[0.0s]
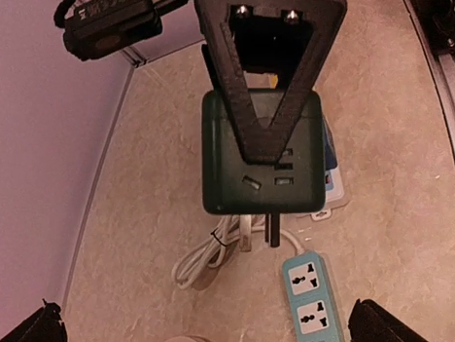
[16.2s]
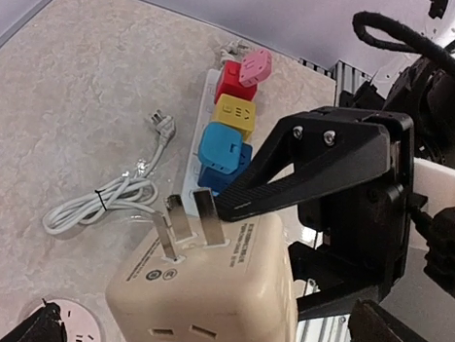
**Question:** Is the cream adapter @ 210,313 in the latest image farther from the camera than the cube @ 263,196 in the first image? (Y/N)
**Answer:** N

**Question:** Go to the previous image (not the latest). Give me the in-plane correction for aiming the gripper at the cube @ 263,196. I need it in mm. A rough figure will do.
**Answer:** Right: 26 millimeters, up: 9 millimeters

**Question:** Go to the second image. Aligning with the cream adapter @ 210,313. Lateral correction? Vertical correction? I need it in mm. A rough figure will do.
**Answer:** Right: 1 millimeter, up: 12 millimeters

